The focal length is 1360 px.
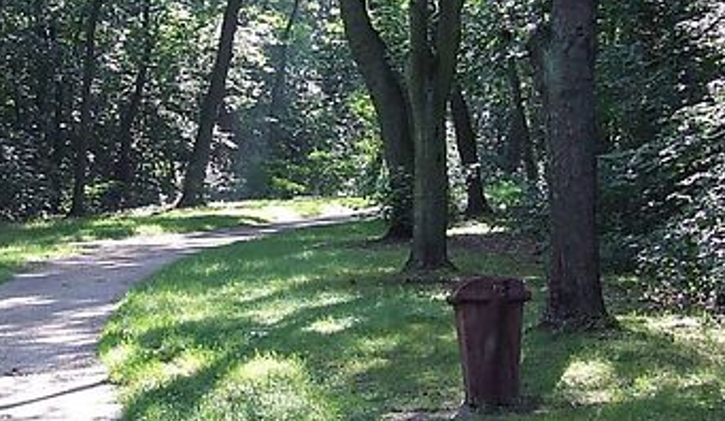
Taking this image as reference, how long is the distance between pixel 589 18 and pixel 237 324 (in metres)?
4.41

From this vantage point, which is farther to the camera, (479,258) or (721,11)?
(479,258)

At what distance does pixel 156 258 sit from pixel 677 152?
32.9 feet

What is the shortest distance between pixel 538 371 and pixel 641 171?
7.35 meters

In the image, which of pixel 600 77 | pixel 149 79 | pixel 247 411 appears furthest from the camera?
pixel 149 79

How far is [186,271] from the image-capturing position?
744 inches

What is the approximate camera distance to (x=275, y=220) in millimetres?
34634

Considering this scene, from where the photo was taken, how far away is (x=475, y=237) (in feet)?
79.3

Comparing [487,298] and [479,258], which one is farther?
[479,258]

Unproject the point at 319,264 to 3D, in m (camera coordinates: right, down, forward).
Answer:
(-0.60, 0.76, 19.10)

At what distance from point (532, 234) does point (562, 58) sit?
957 cm

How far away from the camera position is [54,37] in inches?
1469

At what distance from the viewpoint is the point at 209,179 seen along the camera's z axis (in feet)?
163

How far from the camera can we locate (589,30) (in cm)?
1173

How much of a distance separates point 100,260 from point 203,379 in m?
12.5

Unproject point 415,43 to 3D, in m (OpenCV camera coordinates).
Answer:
(0.66, -2.07, 16.86)

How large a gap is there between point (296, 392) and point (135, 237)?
1941 centimetres

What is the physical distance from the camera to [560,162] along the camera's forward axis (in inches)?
461

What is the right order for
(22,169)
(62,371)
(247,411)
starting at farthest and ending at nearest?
(22,169)
(62,371)
(247,411)

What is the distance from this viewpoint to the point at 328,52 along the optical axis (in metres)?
51.4

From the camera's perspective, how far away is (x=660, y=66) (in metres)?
18.3

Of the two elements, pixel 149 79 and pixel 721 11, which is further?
pixel 149 79

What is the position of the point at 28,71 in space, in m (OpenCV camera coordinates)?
(-9.13, -3.81, 37.19)
